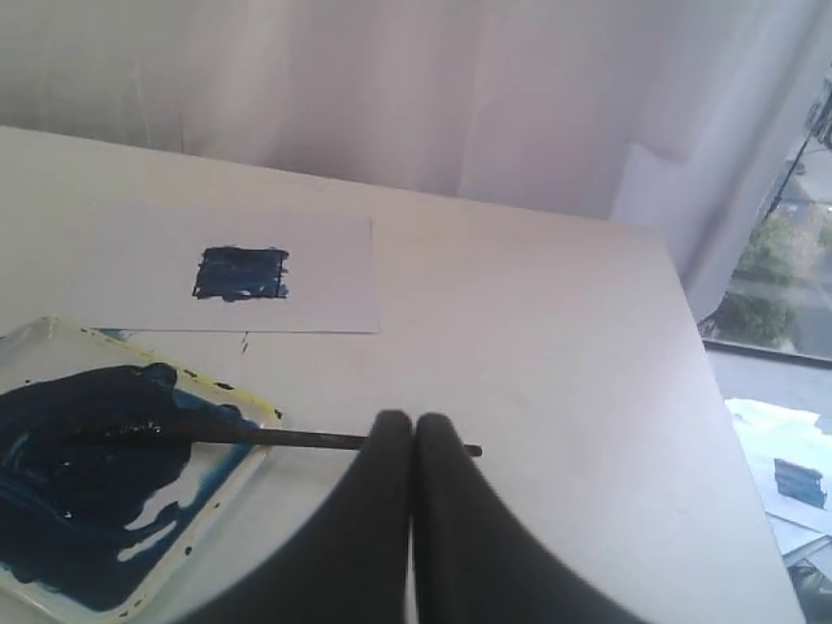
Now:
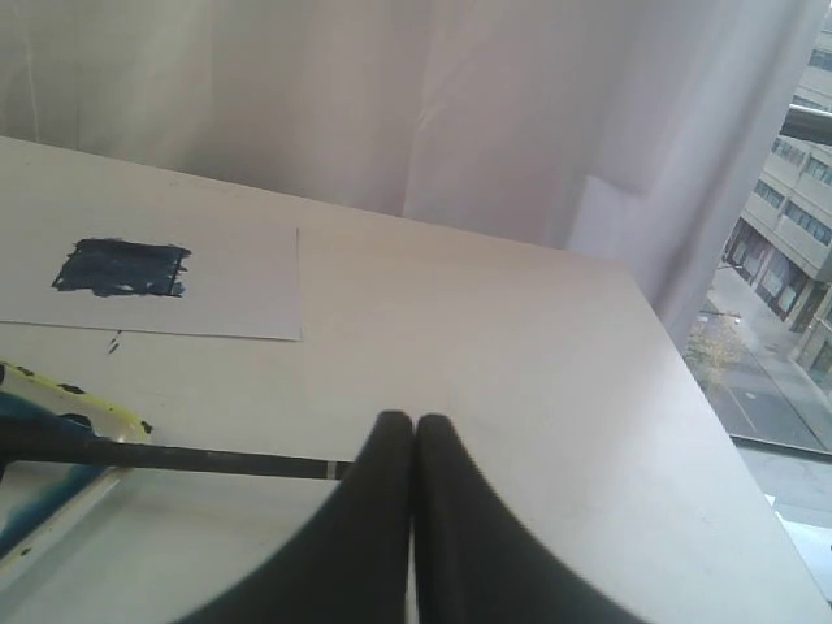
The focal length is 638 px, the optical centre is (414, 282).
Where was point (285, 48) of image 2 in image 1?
[349, 61]
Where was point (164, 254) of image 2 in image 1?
[269, 257]
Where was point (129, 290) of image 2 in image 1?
[248, 295]
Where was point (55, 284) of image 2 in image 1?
[194, 293]
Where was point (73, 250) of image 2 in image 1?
[202, 259]
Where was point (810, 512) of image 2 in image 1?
out of view
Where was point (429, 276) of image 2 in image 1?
[483, 257]
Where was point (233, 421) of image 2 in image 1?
[336, 404]
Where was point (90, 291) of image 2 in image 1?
[220, 298]
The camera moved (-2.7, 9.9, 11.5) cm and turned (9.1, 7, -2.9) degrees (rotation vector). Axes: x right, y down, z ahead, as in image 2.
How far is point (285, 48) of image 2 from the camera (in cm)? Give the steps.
Same point in image 1: (349, 61)
Lens distortion: small
Without the rotation = (349, 61) rotated by (-9.1, -7, 2.9) degrees = (282, 162)
Parallax in y = 162 - 48 = 114 px
Pixels from centre = 162 - 282 = -120 px
Depth = (focal length · move down - pixels from centre · move ahead) / parallax = (638 · 9.9 - (-120) · 11.5) / 114 = (6316.2 - (-1380)) / 114 = 7696.2 / 114 = 67.5 cm
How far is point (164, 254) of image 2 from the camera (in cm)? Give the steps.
Same point in image 1: (269, 257)
Lens distortion: small
Without the rotation = (269, 257) rotated by (-9.1, -7, 2.9) degrees = (182, 350)
Parallax in y = 350 - 254 = 96 px
Pixels from centre = 350 - 282 = 68 px
Depth = (focal length · move down - pixels from centre · move ahead) / parallax = (638 · 9.9 - 68 · 11.5) / 96 = (6316.2 - 782) / 96 = 5534.2 / 96 = 57.6 cm
